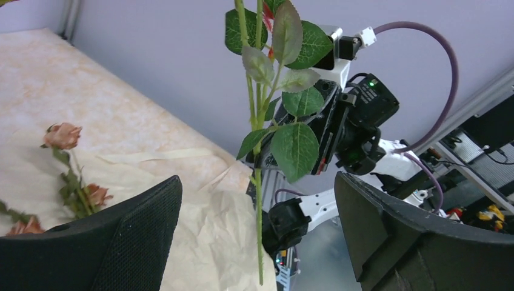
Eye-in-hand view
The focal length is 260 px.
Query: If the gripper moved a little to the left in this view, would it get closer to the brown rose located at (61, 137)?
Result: Yes.
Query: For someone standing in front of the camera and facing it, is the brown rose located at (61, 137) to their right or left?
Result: Right.
